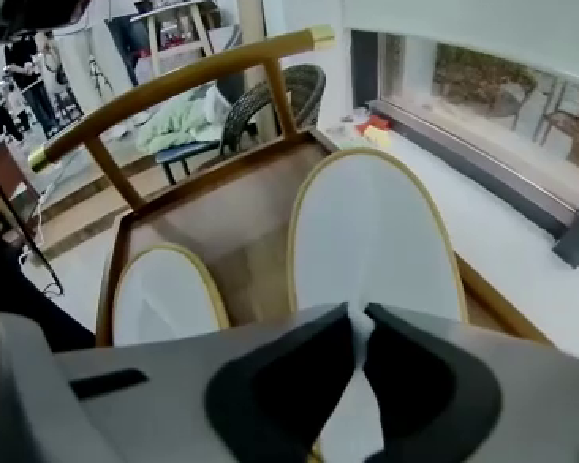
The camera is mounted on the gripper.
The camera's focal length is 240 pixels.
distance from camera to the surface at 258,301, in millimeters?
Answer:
I'd estimate 201 millimeters.
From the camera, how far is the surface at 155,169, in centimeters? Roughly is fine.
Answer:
That's 169 centimeters.
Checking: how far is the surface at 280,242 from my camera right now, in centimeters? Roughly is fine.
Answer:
It's roughly 23 centimeters from the lens.
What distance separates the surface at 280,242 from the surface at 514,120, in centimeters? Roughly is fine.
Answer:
I get 80 centimeters.
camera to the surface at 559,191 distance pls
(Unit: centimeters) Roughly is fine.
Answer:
Roughly 37 centimeters from the viewpoint.
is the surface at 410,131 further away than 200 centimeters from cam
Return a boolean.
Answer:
False
